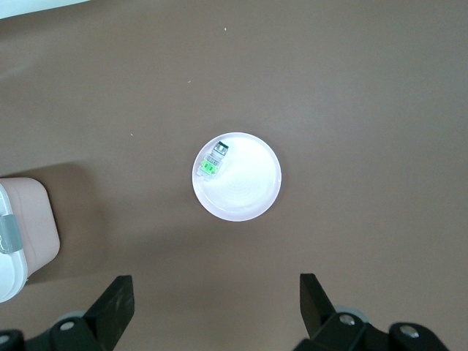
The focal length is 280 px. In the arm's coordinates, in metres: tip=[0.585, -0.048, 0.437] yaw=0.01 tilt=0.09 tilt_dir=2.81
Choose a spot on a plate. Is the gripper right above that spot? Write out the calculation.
Plate: at (243, 190)
Where the gripper would land: (247, 187)
Error right in the picture ≈ -0.008 m
Error up in the picture ≈ -0.007 m
Picture right, in the arm's axes = (cos(yaw), sin(yaw)) = (cos(0.01), sin(0.01)) = (1.000, 0.010)
Picture up, in the arm's axes = (-sin(yaw), cos(yaw)) = (-0.010, 1.000)
Move = error right * picture right + error up * picture up = -0.008 * (1.000, 0.010) + (-0.007) * (-0.010, 1.000) = (-0.008, -0.007) m
New position = tip + move = (0.585, -0.048) + (-0.008, -0.007) = (0.577, -0.055) m
Length of the move = sqrt((-0.008)^2 + (-0.007)^2) = 0.011 m
Lined up (within 0.02 m)? 0.011 < 0.02, so yes
